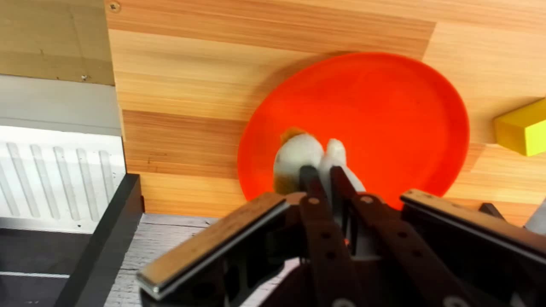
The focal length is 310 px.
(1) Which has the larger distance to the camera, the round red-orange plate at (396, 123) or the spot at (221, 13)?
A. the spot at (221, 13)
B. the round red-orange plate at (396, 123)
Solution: B
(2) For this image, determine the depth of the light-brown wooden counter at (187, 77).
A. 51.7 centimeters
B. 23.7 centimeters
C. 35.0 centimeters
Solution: B
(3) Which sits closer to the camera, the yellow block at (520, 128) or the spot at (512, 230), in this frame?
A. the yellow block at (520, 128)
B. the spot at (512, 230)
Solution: B
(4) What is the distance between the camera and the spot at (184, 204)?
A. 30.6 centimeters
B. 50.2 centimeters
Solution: A
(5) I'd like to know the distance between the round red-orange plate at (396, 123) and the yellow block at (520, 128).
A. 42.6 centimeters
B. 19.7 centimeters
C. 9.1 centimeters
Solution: C
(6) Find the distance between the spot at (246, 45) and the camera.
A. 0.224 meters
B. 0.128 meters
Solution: A
